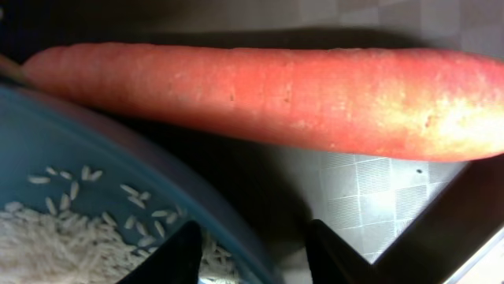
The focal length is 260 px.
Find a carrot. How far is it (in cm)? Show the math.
Pixel: (403, 103)
Opposite edges: (262, 141), (264, 50)
Span in pixels = √((264 - 262)² + (141 - 50)²) = 91 px
True span ≈ 2.4 cm
Depth = focal length × true span / span in pixels = 260 × 2.4 / 91 = 6.9 cm
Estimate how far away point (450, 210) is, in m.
0.090
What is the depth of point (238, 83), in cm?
6.4
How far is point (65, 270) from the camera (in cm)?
9.7
